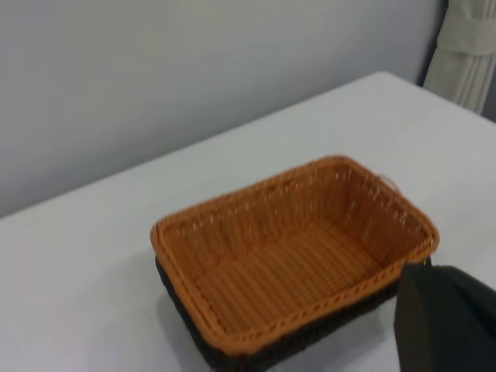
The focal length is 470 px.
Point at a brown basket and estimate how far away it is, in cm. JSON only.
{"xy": [266, 259], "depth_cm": 66.0}
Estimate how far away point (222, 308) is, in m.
0.597
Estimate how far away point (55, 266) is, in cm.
69.7
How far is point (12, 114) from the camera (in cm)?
74.5
